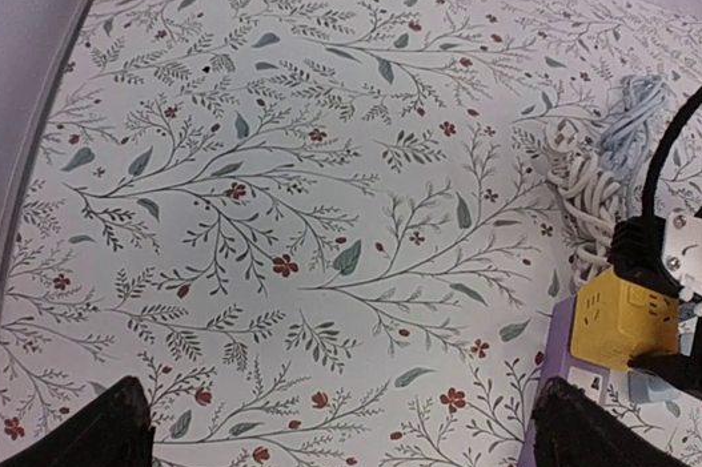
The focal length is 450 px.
Which edge of the image, left or right, is the purple power strip closer to than the gripper is?
A) left B) right

B)

Would packing the yellow plug cube at (625, 321) away shrink the tally of items left of the gripper in the camera's view?
A) yes B) no

B)

Camera's-eye view: which sideways move, left or right, would carry the gripper clear of the purple power strip?
A) left B) right

A)

